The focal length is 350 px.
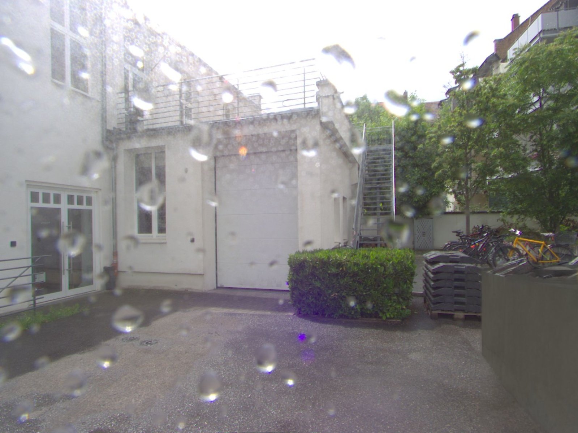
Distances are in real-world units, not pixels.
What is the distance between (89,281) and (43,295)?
151 cm

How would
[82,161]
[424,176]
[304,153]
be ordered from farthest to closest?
[424,176]
[82,161]
[304,153]

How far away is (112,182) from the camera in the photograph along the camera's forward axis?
9.39 metres

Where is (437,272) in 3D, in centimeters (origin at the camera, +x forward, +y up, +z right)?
(567, -84, 230)

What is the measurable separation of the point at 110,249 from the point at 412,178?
1391 cm

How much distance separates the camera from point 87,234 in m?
9.85

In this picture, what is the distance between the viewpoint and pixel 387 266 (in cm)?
566

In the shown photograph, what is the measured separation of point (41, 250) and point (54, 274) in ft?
3.88

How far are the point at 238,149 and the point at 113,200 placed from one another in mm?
3704

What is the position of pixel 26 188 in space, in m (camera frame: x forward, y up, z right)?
(7.17, 0.56, -5.54)

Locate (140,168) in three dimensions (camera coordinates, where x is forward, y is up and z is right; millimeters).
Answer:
(9961, 1324, -4259)

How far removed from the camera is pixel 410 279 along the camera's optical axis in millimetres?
5754

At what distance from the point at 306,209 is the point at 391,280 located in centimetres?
288

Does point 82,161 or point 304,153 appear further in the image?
point 82,161

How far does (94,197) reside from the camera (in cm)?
898

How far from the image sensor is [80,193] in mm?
8571

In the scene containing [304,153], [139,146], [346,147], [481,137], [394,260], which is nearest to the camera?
[394,260]

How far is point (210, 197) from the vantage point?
357 inches

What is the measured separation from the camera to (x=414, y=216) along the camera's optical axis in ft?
56.3

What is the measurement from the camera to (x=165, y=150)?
370 inches

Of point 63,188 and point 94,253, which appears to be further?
point 94,253

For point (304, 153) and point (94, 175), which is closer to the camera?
point (304, 153)

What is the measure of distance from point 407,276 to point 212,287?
5.17 metres
